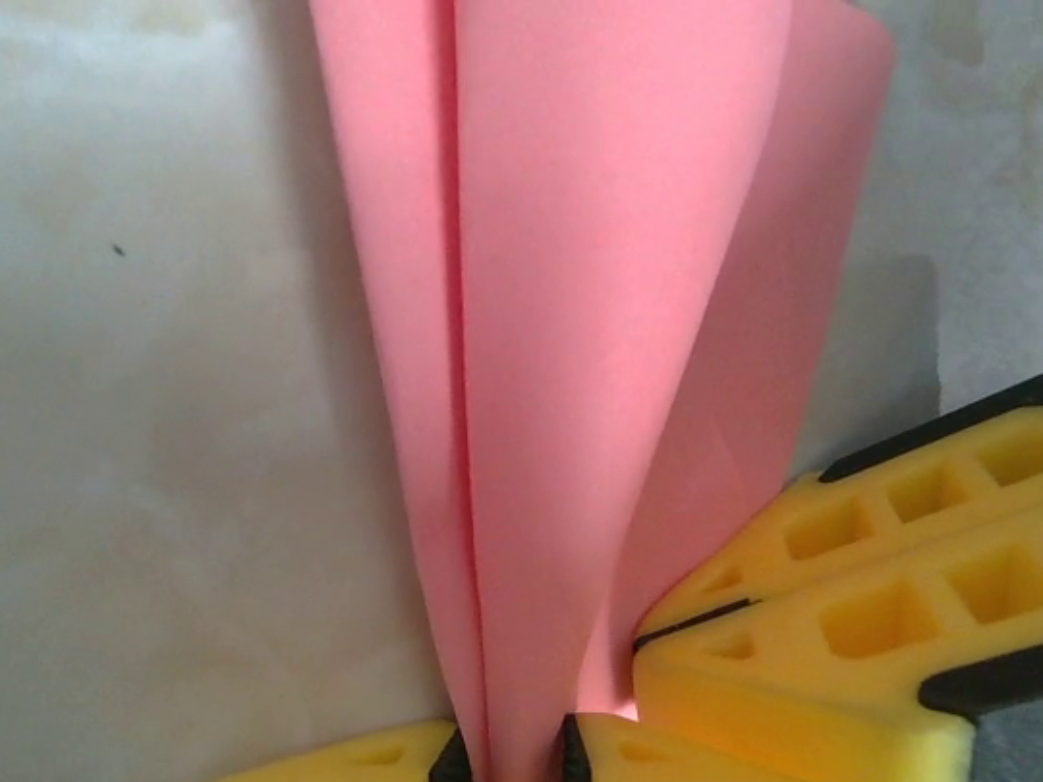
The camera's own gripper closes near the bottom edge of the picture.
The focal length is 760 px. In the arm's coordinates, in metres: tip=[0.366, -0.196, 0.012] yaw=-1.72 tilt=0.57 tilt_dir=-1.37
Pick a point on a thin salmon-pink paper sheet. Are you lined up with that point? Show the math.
Thin salmon-pink paper sheet: at (603, 194)
Where the gripper would land: (509, 747)
Offset right in the picture ~ 0.003 m
Offset up in the picture ~ 0.064 m
Picture right, in the arm's axes = (cos(yaw), sin(yaw)) = (cos(-1.72), sin(-1.72)) = (-0.149, -0.989)
Picture up, in the arm's axes = (-sin(yaw), cos(yaw)) = (0.989, -0.149)
Move = offset right * picture right + offset up * picture up = 0.003 * (-0.149, -0.989) + 0.064 * (0.989, -0.149) = (0.063, -0.013) m
Goal = tip + move = (0.366, -0.196) + (0.063, -0.013) = (0.429, -0.209) m
Length of the move = sqrt(0.063**2 + (-0.013)**2) = 0.064 m
Lined up (within 0.02 m)? 0.064 >= 0.02, so no
